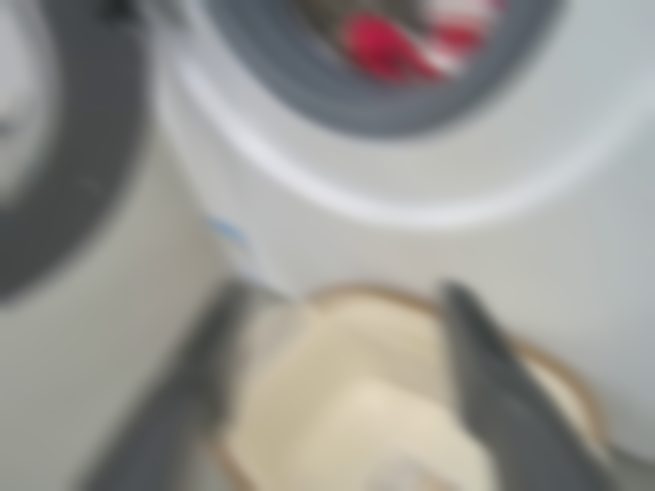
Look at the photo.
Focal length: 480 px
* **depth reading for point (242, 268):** 738 millimeters
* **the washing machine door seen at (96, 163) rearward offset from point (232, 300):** 383 millimeters
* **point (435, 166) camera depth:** 391 millimeters
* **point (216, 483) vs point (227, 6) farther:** point (216, 483)
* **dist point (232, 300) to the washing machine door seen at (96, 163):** 449 millimeters
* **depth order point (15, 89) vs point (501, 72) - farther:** point (15, 89)
